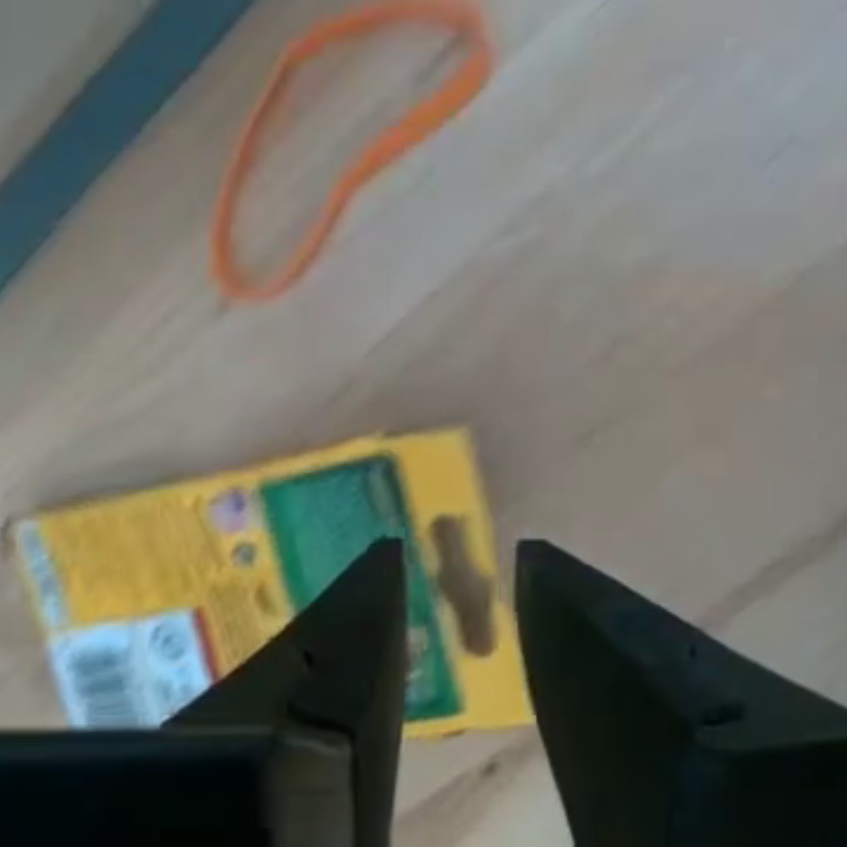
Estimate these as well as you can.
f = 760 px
Left or right: which way must the jaws travel to line up with the yellow-and-green packet seen at (245, 587)? Left.
image from the wrist: is it up or down to get on the yellow-and-green packet seen at (245, 587) Down.
How far to go forward till I'm level with the yellow-and-green packet seen at (245, 587) (centimetres)? About 5.8 cm.
